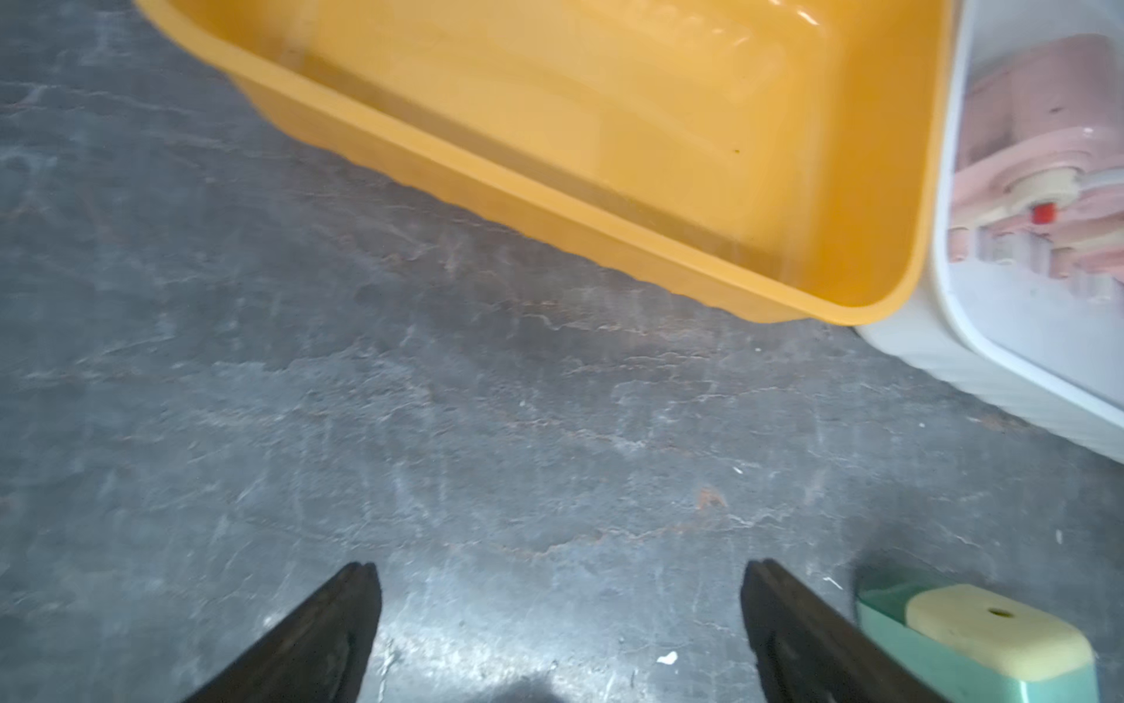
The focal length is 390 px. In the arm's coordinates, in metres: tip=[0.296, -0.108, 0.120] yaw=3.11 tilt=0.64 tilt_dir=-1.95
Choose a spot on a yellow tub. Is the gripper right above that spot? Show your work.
Yellow tub: pixel (712, 142)
Spot straight below the gripper: (503, 486)
Gap right in the picture ≈ 0.130 m
Gap up in the picture ≈ 0.196 m
Picture right, in the arm's axes = (cos(yaw), sin(yaw)) = (cos(3.11), sin(3.11)) = (-1.000, 0.032)
Picture up, in the arm's axes = (-sin(yaw), cos(yaw)) = (-0.032, -1.000)
Move = gap right · picture right + gap up · picture up = 0.130 · (-1.000, 0.032) + 0.196 · (-0.032, -1.000) = (-0.136, -0.192) m
New position = tip + move = (0.296, -0.108) + (-0.136, -0.192) = (0.160, -0.300) m
Length of the move = √((-0.136)² + (-0.192)²) = 0.235 m
Lined up (within 0.02 m)? 0.235 ≥ 0.02, so no
